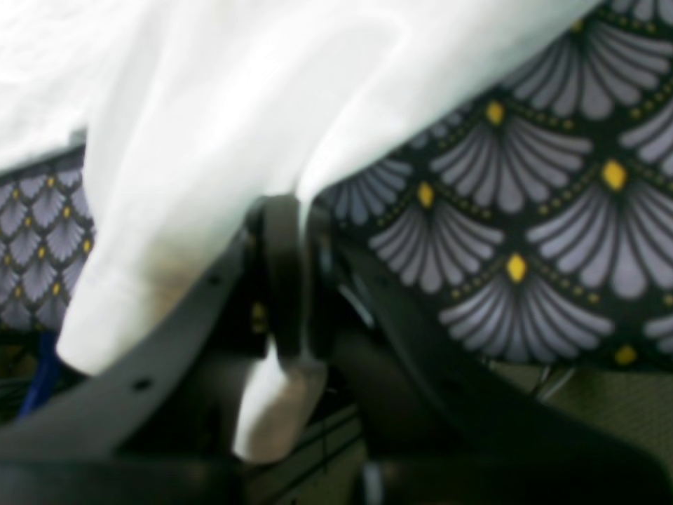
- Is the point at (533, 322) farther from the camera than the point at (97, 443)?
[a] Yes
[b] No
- a
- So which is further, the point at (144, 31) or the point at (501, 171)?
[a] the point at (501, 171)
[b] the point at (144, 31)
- b
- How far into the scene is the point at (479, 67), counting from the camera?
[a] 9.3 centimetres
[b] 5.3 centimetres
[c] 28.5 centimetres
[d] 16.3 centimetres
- a
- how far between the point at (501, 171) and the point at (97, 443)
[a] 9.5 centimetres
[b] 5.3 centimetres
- a
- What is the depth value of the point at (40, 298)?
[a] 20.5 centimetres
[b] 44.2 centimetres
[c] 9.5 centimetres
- a
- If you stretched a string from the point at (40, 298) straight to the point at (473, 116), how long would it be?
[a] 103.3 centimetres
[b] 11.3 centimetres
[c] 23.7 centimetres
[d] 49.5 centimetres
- c
